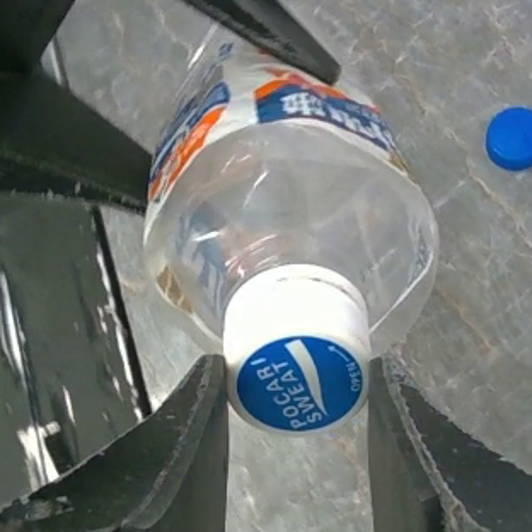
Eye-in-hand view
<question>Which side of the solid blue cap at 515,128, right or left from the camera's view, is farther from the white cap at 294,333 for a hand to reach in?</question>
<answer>right</answer>
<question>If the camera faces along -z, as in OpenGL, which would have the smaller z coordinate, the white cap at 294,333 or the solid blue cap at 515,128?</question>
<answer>the solid blue cap</answer>
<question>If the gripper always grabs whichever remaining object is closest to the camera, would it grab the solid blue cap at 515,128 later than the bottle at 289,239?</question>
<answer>yes</answer>
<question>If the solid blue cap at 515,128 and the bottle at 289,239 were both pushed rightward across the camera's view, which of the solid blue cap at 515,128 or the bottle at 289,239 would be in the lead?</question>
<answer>the solid blue cap</answer>
